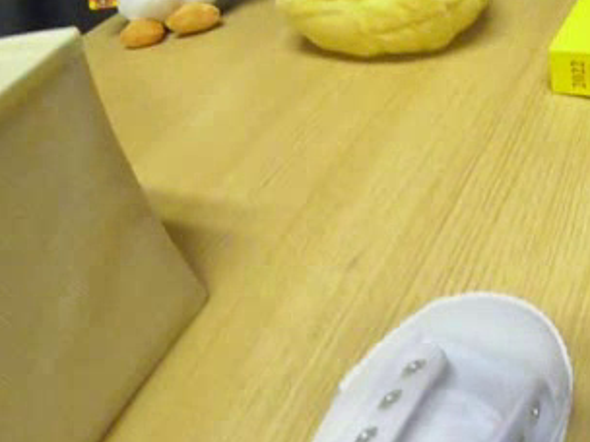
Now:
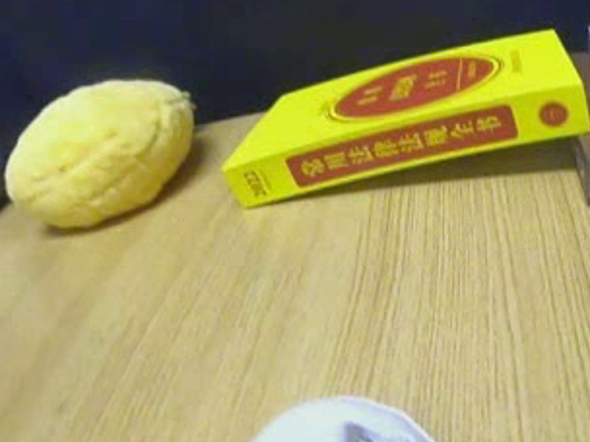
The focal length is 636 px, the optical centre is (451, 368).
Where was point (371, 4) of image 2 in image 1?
out of view
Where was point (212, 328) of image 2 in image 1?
[539, 229]
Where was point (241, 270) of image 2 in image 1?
[567, 170]
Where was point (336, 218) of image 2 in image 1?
out of view
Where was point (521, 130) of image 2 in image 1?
out of view
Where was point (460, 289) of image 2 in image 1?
out of view
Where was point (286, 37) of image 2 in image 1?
out of view
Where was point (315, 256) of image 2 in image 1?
out of view
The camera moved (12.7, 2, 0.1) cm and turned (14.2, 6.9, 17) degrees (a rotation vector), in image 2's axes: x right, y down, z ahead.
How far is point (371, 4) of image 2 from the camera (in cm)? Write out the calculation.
In image 1: out of view, so can't triangulate
Depth ≈ 58.0 cm
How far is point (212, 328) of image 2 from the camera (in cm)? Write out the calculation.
In image 1: (539, 229)
Lens distortion: too large to triangulate
Depth ≈ 34.0 cm
